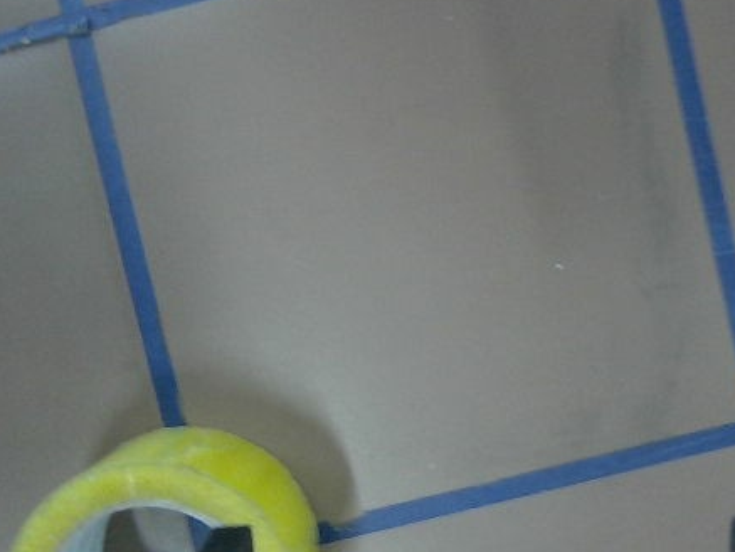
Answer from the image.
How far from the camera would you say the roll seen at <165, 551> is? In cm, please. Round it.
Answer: 35 centimeters
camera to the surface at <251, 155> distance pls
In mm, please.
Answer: 333 millimeters
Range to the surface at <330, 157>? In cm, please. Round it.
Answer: 33 centimeters
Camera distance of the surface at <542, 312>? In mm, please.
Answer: 328 millimeters
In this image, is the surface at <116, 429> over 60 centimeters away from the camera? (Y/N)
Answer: N
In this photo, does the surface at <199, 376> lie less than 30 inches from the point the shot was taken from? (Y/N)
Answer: Y
